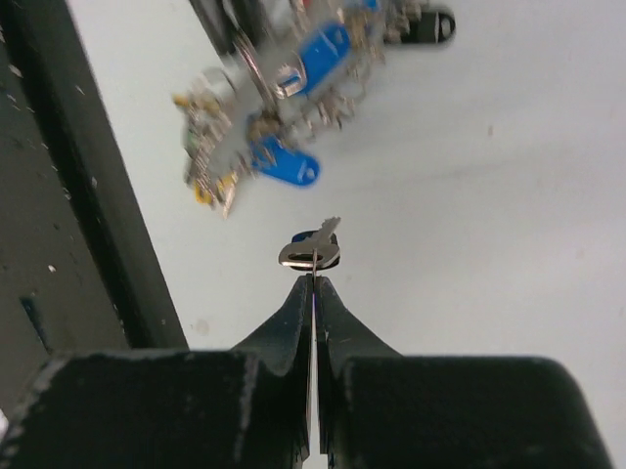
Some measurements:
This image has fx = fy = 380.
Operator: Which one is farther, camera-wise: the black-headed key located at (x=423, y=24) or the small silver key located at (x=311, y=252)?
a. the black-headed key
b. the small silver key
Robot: a.
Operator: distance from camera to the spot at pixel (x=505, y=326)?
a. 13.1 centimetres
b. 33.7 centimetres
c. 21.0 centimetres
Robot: b.
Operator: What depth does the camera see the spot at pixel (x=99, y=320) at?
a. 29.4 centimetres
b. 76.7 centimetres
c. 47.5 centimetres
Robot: a.
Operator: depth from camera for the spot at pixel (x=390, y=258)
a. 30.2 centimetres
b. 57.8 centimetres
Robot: a.
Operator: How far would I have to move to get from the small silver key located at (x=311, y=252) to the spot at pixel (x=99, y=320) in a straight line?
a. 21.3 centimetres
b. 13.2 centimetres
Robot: a.
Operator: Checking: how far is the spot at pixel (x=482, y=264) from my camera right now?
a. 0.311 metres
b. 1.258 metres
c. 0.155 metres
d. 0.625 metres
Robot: a.
